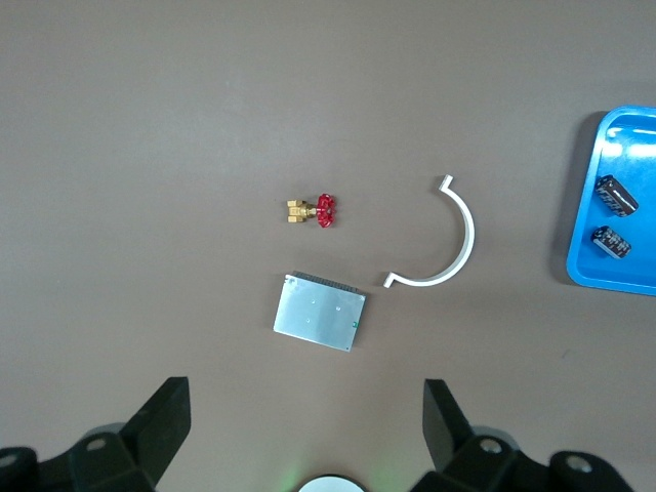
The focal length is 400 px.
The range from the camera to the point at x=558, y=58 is 22.6 inches.
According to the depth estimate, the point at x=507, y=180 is 24.0 inches from the camera.
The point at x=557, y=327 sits 25.3 inches from the camera.
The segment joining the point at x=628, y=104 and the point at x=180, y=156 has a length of 27.1 inches.
